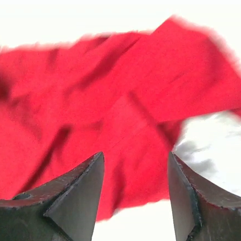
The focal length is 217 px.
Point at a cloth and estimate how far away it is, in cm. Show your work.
Pixel: (100, 104)
Opposite edges: (97, 36), (122, 208)
Size in the image = sqrt((122 - 97)**2 + (208 - 36)**2) = 174 px
True size ~ 21.2 cm
Depth = focal length * true size / size in the image = 217 * 21.2 / 174 = 26.4 cm
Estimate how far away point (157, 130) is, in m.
0.23
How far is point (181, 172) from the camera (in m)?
0.10
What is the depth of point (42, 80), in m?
0.25
